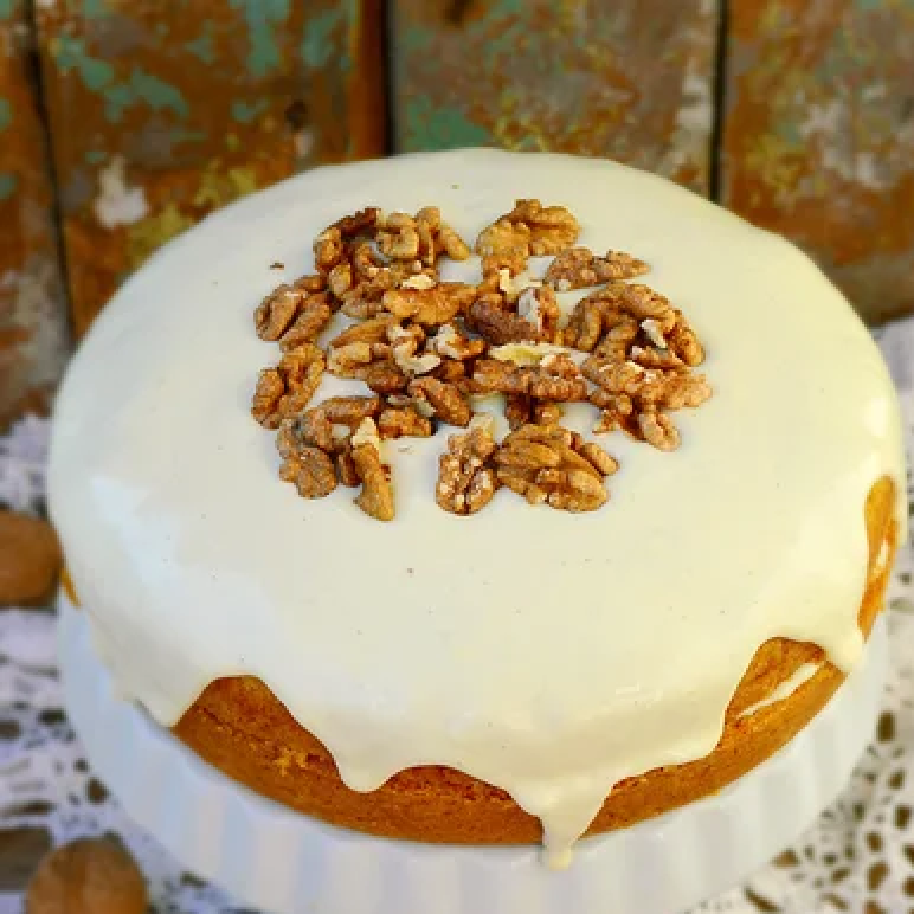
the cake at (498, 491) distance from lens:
740 mm
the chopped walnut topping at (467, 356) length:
111 mm
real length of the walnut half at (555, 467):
29 mm
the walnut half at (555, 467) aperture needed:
19 mm
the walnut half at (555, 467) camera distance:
737 mm
